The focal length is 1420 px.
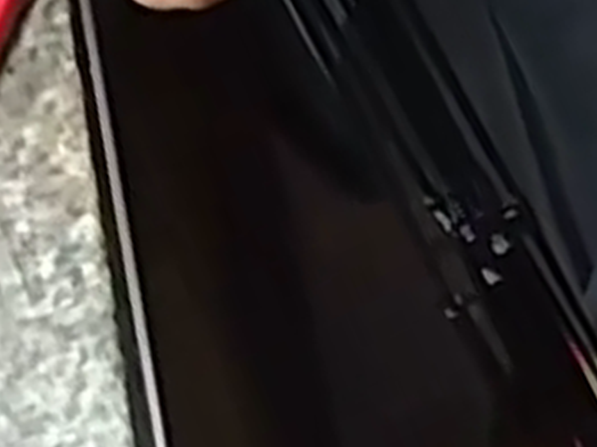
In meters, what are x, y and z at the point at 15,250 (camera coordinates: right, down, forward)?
(-0.084, 0.008, 0.422)

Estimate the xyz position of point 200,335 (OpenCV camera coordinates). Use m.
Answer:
(-0.050, 0.057, 0.729)

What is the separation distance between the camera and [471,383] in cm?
78.6

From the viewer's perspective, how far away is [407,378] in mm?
775

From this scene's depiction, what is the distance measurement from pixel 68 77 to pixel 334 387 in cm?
36.0

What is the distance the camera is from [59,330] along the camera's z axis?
410 millimetres

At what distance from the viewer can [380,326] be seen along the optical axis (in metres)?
0.765

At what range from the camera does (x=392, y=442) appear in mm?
781

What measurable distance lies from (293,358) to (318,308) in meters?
0.029

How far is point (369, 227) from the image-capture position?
2.452 ft

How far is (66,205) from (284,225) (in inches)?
12.01

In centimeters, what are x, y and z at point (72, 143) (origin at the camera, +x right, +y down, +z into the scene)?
(-6.9, -2.5, 43.5)

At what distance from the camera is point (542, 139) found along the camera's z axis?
575 millimetres

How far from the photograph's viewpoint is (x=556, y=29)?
0.607 meters

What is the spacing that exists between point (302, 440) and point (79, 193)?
365mm

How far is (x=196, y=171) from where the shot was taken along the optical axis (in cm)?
69.0
